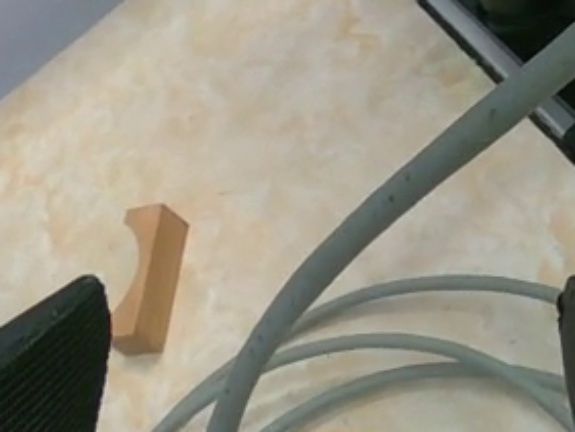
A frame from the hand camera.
Input: hey which is further back, the spot at pixel (199, 371) or the spot at pixel (285, 25)
Answer in a sentence.
Output: Of the spot at pixel (199, 371) and the spot at pixel (285, 25), the one with the larger depth is the spot at pixel (285, 25).
Input: I'm trying to tell which is farther from the camera, the spot at pixel (516, 101) or the spot at pixel (273, 162). Answer in a sentence.
Output: For the spot at pixel (516, 101) versus the spot at pixel (273, 162), the deeper object is the spot at pixel (273, 162).
Input: The spot at pixel (148, 246) or the spot at pixel (443, 301): which one is nearer the camera? Answer in a sentence.
Output: Measured from the camera, the closer of the spot at pixel (148, 246) and the spot at pixel (443, 301) is the spot at pixel (443, 301).
Input: how far apart the spot at pixel (443, 301) and the spot at pixel (346, 113)
No need to be exact. Answer in a sentence.
Output: The real-world distance between the spot at pixel (443, 301) and the spot at pixel (346, 113) is approximately 0.13 meters.
Input: Compute the depth of the spot at pixel (346, 113) in camera coordinates. No need to be exact. Answer in a sentence.
Output: Relative to the camera, the spot at pixel (346, 113) sits at a depth of 0.48 meters.
Input: Not the pixel distance, the real one: how far is the spot at pixel (285, 25) from the spot at pixel (516, 101)? No need to be exact. Answer in a sentence.
Output: The 3D distance between the spot at pixel (285, 25) and the spot at pixel (516, 101) comes to 0.41 meters.
